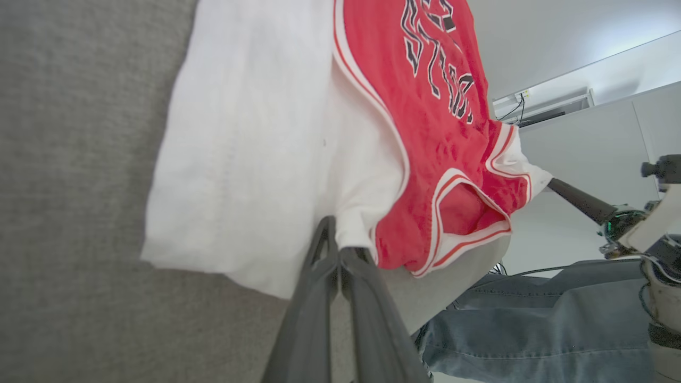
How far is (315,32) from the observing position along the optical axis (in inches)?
4.53

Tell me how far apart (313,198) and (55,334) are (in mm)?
84

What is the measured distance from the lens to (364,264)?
0.08 m

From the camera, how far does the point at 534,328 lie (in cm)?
40.3

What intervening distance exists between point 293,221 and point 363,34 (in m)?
0.11

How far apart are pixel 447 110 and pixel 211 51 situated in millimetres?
196

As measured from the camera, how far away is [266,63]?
0.320 ft

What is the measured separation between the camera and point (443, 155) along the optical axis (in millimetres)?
207

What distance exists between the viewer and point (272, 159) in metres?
0.10

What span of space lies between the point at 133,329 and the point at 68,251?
0.03 m

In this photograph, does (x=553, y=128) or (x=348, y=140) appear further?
(x=553, y=128)

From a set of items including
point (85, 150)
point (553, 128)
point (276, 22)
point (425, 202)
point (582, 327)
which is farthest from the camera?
point (553, 128)

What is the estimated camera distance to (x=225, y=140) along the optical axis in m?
0.09

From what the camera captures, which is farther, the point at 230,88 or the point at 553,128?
the point at 553,128

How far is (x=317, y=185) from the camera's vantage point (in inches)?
4.38

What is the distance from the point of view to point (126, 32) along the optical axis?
0.08 meters

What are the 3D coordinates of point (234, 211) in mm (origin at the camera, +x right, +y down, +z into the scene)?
(-34, 9, 87)

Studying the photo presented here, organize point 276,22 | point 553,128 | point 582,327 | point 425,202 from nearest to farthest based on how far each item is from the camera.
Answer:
1. point 276,22
2. point 425,202
3. point 582,327
4. point 553,128

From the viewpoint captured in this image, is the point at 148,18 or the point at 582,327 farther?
the point at 582,327

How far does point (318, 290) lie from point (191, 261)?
0.04 m

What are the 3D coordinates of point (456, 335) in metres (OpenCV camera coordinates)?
(0.214, 0.275, 0.468)

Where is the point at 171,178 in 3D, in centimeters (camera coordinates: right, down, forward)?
(-4.9, -0.2, 7.7)

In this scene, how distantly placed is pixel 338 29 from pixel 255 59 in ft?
0.18
